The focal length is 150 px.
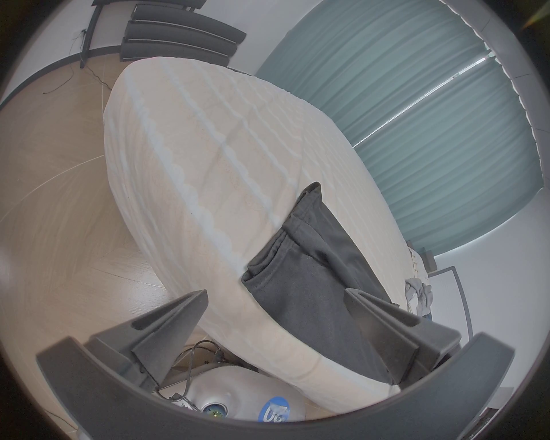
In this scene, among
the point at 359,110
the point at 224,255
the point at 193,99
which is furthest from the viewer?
the point at 359,110

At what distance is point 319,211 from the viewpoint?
258mm

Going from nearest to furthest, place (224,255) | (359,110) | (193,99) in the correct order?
(224,255) < (193,99) < (359,110)

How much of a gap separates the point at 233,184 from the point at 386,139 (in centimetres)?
173.7

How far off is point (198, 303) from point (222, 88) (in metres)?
0.373

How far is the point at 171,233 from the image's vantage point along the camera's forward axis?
140 mm

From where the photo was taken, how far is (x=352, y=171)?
2.000 ft

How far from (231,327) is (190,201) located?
0.148m

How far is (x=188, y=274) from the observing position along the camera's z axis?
0.486 feet

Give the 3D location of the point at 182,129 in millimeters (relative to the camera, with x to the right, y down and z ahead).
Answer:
(-117, -115, 152)

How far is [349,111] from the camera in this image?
1241mm

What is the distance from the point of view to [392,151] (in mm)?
1195

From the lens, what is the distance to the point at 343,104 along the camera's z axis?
4.057 feet

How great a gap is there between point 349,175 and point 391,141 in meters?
1.251

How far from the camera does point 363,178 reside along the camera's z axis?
0.750m

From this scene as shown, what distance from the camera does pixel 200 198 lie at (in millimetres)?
142

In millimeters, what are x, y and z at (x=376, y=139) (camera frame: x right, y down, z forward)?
(1045, -829, 1231)

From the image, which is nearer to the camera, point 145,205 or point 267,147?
point 145,205

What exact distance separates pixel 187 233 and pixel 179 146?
0.103 meters

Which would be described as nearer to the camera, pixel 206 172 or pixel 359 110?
pixel 206 172

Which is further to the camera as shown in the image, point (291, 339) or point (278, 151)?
point (278, 151)

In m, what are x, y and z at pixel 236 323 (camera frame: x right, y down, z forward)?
(-0.044, 0.118, 0.147)

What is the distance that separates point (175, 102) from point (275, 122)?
0.760 ft
